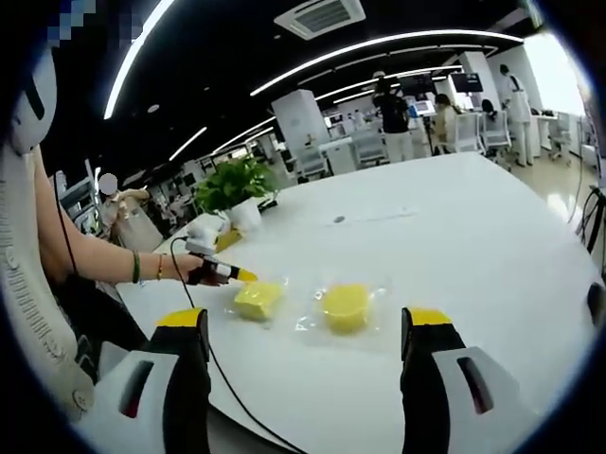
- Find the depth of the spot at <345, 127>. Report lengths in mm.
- Approximately 5183 mm
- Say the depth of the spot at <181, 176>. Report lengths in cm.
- Approximately 500.0 cm
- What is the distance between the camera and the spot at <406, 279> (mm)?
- Approximately 322 mm
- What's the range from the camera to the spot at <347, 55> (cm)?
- Approximately 349.1 cm
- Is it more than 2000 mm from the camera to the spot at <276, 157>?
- Yes
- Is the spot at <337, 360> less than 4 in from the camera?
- No
